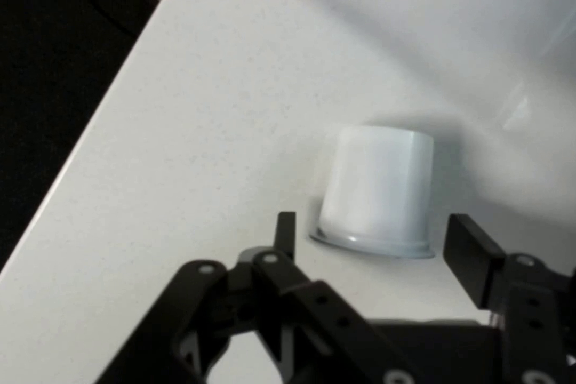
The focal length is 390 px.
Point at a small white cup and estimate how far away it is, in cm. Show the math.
Location: (372, 222)
Endpoints: (371, 252), (387, 127)
Span in pixels = √((387 - 371)² + (252 - 127)²) = 126 px
Physical span ≈ 5.1 cm
Distance = focal length × physical span / span in pixels = 390 × 5.1 / 126 = 15.8 cm
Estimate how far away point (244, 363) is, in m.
0.196
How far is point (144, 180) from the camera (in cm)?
17.2
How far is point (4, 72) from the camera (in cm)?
92.5
